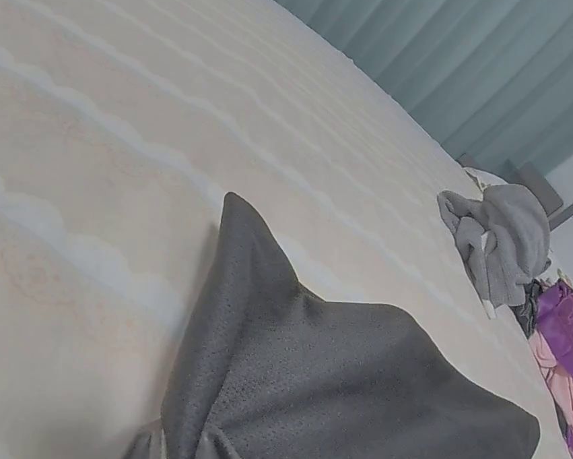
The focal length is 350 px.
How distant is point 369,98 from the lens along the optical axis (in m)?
0.77

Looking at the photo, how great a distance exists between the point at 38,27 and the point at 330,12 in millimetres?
1393

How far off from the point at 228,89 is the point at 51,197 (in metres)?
0.20

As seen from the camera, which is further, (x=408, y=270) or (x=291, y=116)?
(x=291, y=116)

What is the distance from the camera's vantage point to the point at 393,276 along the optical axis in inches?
10.83

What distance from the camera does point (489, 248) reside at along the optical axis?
1.474ft

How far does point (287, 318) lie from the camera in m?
0.15

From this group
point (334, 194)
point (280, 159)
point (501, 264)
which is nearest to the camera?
point (280, 159)

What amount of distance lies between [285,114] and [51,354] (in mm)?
297

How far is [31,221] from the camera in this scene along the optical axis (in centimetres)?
9.9

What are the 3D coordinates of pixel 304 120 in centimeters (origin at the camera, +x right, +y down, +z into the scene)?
(2.0, -10.8, 35.3)

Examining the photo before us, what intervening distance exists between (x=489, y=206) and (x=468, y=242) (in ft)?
0.33

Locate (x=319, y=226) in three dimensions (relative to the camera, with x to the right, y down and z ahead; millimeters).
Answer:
(22, -2, 237)

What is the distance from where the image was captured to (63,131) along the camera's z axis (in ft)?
0.44

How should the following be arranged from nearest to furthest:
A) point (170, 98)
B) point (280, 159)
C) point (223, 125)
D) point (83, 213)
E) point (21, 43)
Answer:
point (83, 213)
point (21, 43)
point (170, 98)
point (223, 125)
point (280, 159)

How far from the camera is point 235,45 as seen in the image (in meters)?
0.38

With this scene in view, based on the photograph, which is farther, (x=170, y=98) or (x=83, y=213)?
(x=170, y=98)

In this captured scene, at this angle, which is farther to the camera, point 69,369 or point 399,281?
point 399,281

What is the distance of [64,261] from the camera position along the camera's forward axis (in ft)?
0.33

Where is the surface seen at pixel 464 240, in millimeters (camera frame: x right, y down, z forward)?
(239, 13, 467)

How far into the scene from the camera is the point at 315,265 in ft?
0.68

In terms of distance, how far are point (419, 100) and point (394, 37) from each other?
282mm

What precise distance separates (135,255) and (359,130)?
42.4cm
